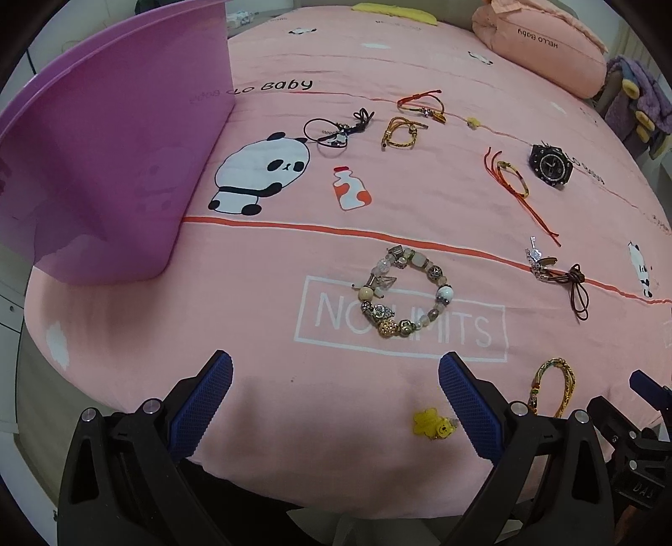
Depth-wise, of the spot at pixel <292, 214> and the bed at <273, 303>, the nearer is the bed at <273, 303>.
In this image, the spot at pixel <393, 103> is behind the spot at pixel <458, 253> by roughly 10 centimetres.
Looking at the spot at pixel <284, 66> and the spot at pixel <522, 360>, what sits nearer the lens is the spot at pixel <522, 360>.
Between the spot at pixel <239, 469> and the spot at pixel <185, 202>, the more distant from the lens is the spot at pixel <185, 202>.
